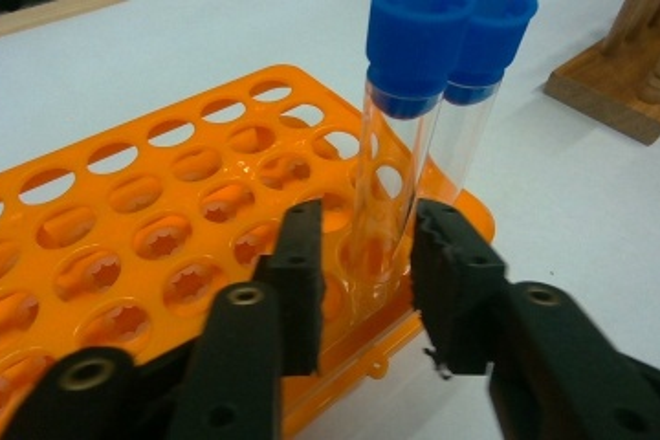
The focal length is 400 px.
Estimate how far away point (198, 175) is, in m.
0.144
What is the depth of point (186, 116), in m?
0.159
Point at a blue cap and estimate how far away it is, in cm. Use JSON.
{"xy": [417, 26], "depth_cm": 5.8}
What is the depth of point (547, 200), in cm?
19.3
